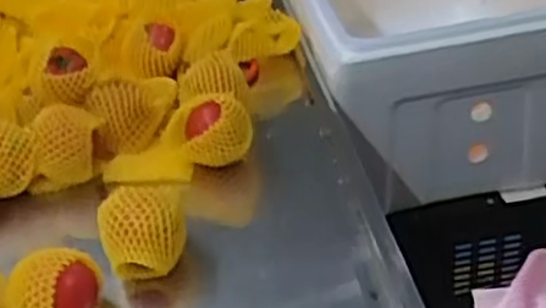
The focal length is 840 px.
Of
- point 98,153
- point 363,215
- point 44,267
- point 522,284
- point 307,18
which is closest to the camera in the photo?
point 522,284

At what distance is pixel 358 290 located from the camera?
0.74 meters

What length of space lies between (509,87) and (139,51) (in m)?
0.43

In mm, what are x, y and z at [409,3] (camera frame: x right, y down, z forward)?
(222, -245, 1365)

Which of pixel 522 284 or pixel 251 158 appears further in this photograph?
pixel 251 158

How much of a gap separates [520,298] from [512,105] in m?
0.58

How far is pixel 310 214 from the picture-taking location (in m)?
0.82

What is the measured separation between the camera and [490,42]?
0.93 m

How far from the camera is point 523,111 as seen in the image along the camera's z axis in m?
1.00

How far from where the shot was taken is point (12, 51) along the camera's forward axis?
95.1 cm

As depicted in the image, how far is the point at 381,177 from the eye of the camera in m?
1.02

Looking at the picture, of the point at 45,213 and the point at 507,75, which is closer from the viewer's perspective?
the point at 45,213

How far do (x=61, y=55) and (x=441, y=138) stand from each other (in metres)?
0.45

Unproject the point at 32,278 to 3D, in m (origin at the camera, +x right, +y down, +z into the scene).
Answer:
(-0.201, 0.103, 0.697)

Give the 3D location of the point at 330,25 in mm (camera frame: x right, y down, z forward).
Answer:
(66, -148, 962)

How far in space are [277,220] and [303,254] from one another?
0.06 metres

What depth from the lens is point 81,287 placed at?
72.1cm

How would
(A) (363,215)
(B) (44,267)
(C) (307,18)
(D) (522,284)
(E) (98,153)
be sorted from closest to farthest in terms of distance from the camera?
(D) (522,284)
(B) (44,267)
(A) (363,215)
(E) (98,153)
(C) (307,18)

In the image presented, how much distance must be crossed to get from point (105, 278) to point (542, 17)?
54.6 cm

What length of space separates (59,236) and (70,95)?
0.15 m

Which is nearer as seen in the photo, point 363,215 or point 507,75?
point 363,215

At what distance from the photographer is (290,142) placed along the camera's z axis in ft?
2.95

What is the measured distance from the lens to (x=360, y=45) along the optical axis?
2.984 ft
